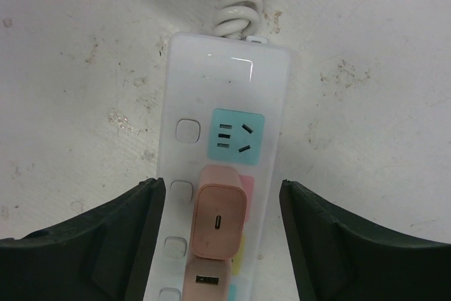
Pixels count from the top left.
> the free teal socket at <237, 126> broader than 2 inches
no
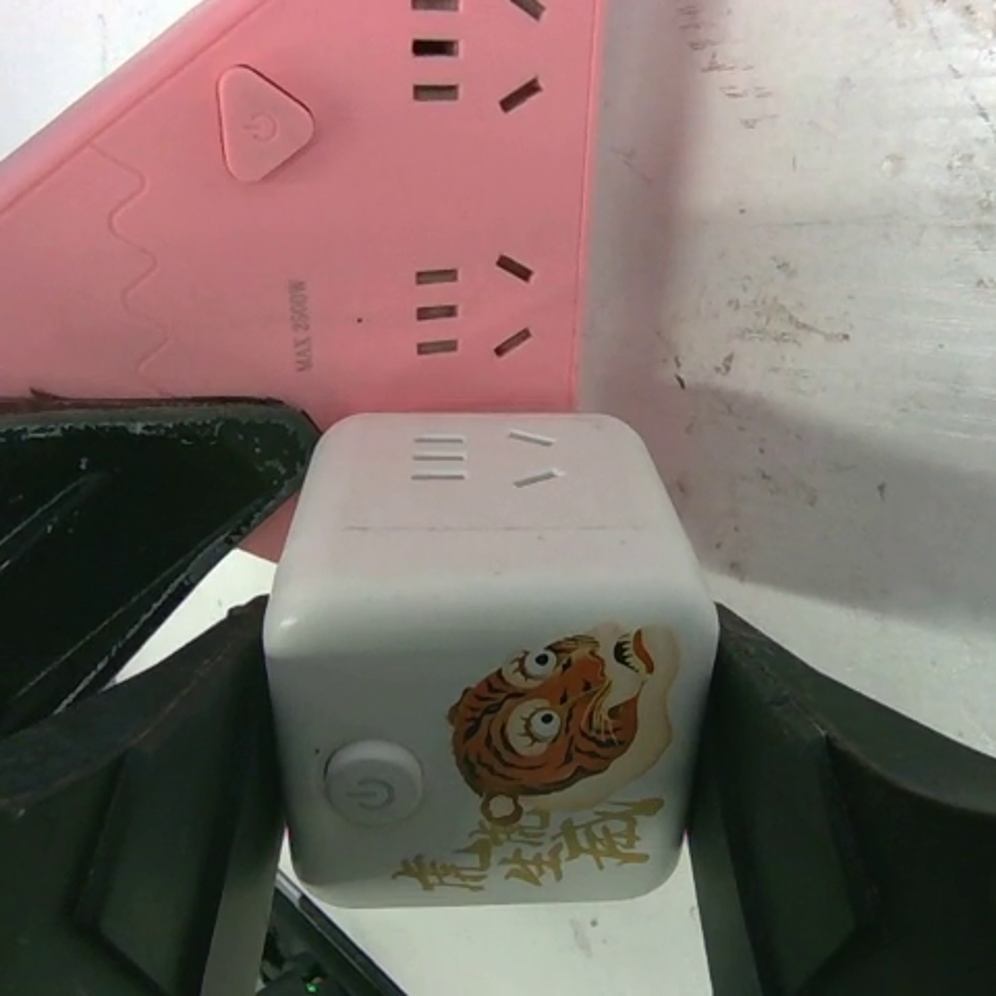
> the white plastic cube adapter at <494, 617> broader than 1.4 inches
yes
